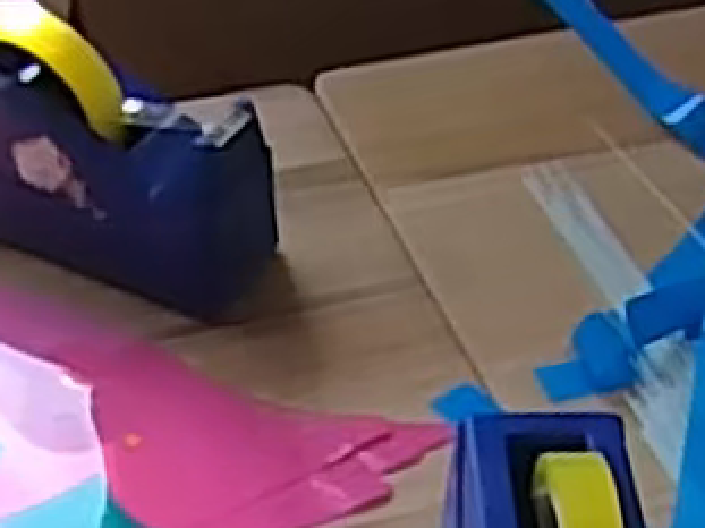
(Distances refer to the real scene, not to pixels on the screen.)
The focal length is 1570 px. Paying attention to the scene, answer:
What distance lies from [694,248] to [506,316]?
12.0 centimetres

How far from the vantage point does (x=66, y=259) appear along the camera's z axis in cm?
80.3

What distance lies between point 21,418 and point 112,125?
15.0cm

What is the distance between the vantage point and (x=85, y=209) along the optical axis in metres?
0.776

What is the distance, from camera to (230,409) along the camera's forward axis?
0.737 m

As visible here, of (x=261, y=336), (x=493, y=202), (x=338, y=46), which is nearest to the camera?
(x=261, y=336)

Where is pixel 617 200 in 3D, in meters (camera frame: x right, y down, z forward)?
(0.145, -0.035, 0.863)

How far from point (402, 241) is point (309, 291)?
0.211ft

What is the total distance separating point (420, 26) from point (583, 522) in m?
0.731

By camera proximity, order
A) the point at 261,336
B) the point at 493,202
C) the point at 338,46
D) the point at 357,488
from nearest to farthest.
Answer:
the point at 357,488
the point at 261,336
the point at 493,202
the point at 338,46

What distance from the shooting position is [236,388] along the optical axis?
747 millimetres

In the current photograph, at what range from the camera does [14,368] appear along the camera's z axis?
759 millimetres

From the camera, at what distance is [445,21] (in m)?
1.225

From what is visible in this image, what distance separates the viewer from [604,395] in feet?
2.448

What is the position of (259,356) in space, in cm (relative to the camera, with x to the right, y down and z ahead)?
(-4.5, 4.5, 76.4)

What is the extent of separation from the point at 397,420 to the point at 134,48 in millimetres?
482

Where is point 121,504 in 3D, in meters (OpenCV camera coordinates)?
(-0.102, 0.106, 0.694)

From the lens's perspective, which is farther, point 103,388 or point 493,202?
point 493,202

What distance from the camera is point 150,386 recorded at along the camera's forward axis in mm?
749

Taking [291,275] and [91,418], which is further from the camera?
[291,275]

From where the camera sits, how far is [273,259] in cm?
81.3

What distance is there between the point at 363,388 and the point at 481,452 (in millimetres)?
166
